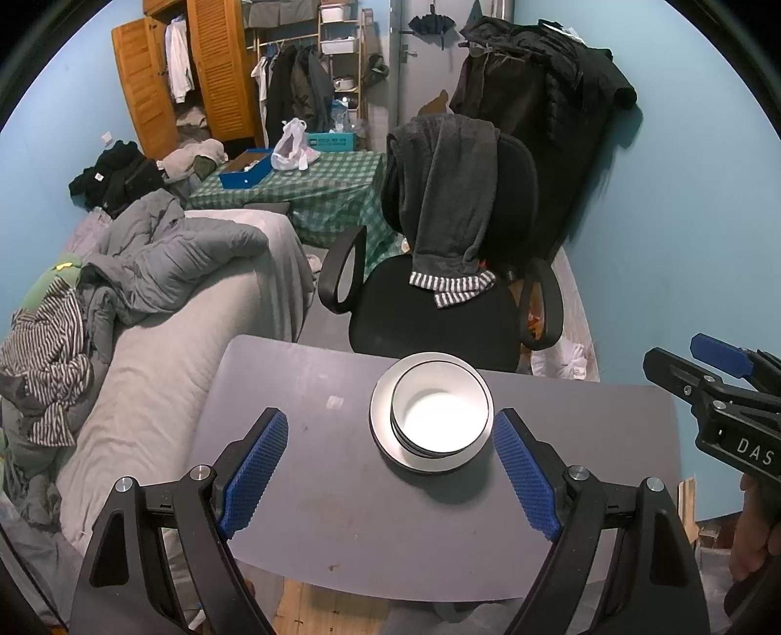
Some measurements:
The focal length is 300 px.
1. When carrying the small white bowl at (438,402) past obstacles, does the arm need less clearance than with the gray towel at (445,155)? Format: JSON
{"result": "yes"}
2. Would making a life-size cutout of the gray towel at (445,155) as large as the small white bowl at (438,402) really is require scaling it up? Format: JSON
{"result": "no"}
